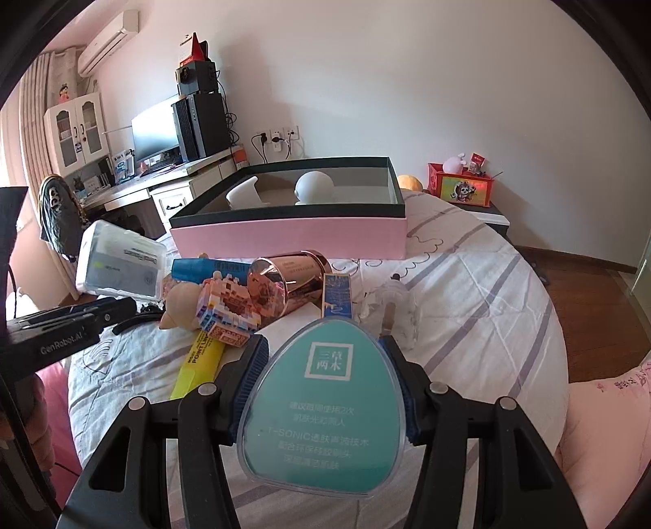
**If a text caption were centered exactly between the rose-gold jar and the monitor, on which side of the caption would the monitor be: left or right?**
left

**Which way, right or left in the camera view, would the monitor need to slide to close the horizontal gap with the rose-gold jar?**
right

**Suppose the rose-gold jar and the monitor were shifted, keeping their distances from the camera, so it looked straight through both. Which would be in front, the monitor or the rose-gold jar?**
the rose-gold jar

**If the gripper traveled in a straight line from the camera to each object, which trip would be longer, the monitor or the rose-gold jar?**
the monitor

